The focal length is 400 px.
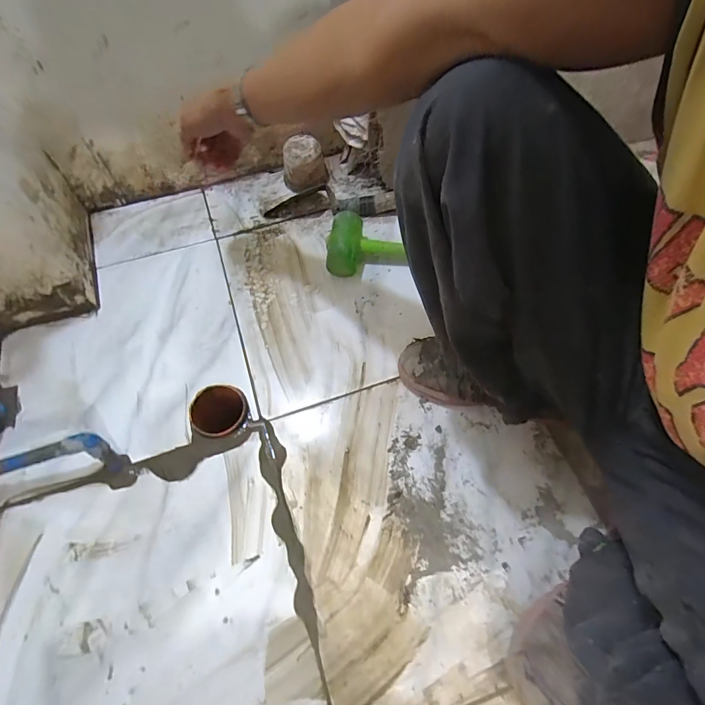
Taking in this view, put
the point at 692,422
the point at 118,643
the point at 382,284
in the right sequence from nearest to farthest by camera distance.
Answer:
the point at 692,422 < the point at 118,643 < the point at 382,284

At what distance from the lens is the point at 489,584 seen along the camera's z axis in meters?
0.501

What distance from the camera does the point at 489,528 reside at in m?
0.531

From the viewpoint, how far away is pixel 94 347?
26.12 inches

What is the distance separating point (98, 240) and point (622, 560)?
0.948 metres

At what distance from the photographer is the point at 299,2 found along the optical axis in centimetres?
62.1

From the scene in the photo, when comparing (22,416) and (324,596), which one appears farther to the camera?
(22,416)

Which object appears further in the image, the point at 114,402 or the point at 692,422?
the point at 114,402

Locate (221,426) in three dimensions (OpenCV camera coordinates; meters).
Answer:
(-0.196, 0.111, 0.596)

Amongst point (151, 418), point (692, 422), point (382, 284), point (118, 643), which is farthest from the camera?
point (382, 284)

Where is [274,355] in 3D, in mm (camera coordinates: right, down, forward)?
(-129, 5, 659)

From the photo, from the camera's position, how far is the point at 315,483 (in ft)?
1.861

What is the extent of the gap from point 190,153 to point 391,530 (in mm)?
614

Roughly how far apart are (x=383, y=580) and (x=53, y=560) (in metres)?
0.432

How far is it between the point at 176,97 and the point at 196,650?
3.014ft

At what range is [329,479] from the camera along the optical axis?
570mm

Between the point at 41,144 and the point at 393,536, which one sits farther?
the point at 41,144

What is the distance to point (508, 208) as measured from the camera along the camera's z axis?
0.921 feet

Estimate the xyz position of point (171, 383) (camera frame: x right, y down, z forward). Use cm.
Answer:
(-29.0, 4.9, 63.7)

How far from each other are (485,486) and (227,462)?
1.223 feet

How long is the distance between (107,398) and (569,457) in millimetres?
706

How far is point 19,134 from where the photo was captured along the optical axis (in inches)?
24.34

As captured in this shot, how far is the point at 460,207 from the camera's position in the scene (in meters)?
0.281
